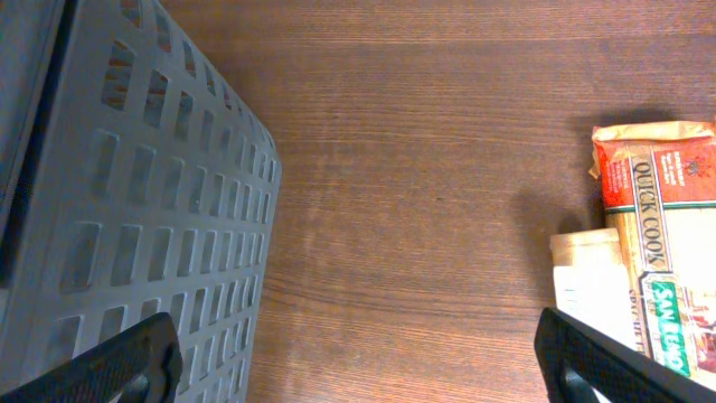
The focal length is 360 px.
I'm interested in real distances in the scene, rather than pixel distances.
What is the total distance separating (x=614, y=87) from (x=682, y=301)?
0.191 m

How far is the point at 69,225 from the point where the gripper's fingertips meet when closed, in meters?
0.114

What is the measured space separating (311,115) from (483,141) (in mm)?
178

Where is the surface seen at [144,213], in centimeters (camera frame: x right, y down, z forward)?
(-10.2, 0.5, 17.2)

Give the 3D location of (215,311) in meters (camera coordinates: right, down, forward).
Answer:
(-0.105, 0.079, 0.263)

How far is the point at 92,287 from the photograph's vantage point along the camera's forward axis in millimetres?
145

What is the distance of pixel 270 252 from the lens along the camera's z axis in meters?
0.377

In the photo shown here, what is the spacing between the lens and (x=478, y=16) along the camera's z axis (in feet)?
1.202

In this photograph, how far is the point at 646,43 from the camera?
1.087ft

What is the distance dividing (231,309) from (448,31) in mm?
335

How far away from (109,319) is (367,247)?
0.232m

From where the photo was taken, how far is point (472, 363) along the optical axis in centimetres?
32.4

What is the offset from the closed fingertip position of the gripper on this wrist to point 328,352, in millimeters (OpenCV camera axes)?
(-29, 111, 255)

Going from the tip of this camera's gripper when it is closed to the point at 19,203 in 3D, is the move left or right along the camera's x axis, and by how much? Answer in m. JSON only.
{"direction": "left", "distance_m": 0.106}

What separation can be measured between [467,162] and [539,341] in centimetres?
27.2

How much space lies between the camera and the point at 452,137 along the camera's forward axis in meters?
0.356

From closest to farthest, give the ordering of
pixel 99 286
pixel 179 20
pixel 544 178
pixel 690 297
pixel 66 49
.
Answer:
pixel 66 49, pixel 99 286, pixel 690 297, pixel 544 178, pixel 179 20

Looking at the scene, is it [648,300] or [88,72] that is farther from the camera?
[648,300]

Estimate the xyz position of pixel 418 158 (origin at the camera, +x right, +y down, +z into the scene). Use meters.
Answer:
(0.059, -0.044, 0.359)

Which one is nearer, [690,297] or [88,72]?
[88,72]

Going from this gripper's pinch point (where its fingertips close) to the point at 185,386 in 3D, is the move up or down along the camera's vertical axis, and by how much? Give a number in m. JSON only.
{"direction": "down", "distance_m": 0.083}

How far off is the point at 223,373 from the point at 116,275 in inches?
6.63

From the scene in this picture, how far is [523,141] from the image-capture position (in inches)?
13.47

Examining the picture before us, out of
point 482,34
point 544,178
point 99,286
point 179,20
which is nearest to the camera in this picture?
point 99,286

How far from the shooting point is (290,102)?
1.298 feet

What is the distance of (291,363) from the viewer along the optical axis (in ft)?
1.169

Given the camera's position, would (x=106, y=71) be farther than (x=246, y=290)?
No
